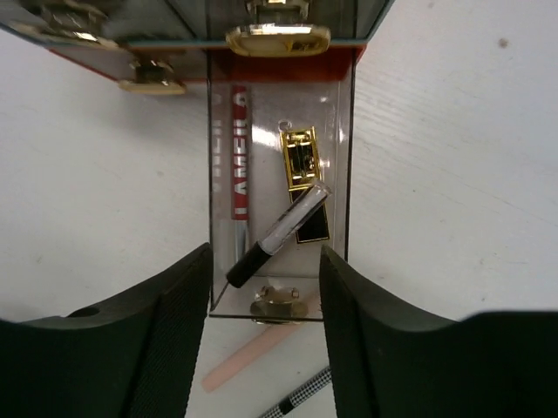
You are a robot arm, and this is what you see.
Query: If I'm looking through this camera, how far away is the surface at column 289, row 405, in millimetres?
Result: ~264 millimetres
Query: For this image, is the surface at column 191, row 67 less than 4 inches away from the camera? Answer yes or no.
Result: No
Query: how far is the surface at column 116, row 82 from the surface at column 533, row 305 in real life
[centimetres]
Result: ~34.7 centimetres
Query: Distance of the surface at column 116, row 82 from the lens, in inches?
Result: ~9.7 inches
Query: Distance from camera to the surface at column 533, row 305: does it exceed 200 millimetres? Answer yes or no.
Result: Yes
